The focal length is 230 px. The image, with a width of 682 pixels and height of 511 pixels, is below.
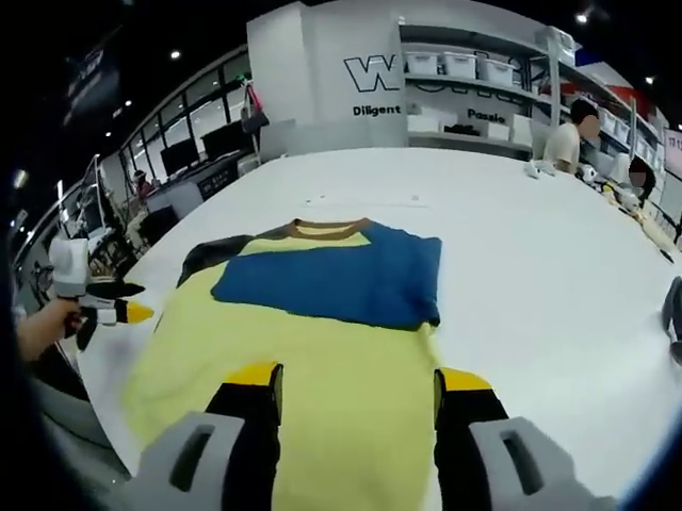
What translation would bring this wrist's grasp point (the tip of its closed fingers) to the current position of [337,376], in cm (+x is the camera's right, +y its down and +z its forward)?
(-2.4, 3.9, 4.8)

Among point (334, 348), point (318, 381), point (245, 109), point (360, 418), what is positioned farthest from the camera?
point (245, 109)

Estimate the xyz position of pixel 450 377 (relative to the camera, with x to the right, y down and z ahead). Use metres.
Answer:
(0.045, 0.051, 0.088)

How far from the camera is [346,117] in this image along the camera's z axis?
2158 mm

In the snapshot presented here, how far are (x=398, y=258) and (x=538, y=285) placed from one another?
19.5 centimetres

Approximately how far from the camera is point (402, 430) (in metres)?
0.132

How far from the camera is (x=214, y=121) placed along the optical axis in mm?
2637

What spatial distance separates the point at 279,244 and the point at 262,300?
4.48 inches

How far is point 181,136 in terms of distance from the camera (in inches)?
109.79

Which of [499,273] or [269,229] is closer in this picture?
[499,273]

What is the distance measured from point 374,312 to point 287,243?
0.189m

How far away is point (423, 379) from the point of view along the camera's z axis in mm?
163

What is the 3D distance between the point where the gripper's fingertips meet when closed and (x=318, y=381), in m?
0.075

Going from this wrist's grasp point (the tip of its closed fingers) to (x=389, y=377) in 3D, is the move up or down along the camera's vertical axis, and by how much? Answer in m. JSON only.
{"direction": "down", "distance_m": 0.037}

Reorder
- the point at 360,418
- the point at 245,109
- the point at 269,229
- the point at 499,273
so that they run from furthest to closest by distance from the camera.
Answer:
the point at 245,109, the point at 269,229, the point at 499,273, the point at 360,418

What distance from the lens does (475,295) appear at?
0.736ft

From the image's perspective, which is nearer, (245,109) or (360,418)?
(360,418)

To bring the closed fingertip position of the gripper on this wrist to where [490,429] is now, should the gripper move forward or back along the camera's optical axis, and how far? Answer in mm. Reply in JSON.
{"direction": "back", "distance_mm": 79}

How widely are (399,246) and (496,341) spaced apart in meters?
0.173

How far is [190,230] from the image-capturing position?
0.487m

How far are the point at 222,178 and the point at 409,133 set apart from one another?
6.058 ft

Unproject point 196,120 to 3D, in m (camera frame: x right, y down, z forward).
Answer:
(-2.745, -2.565, 2.614)

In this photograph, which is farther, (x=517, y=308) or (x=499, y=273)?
(x=499, y=273)

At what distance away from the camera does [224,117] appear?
8.511 ft

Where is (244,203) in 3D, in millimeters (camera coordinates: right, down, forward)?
(-296, -171, 551)

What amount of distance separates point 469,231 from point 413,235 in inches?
3.77

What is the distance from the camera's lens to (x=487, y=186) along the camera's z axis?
46.8cm
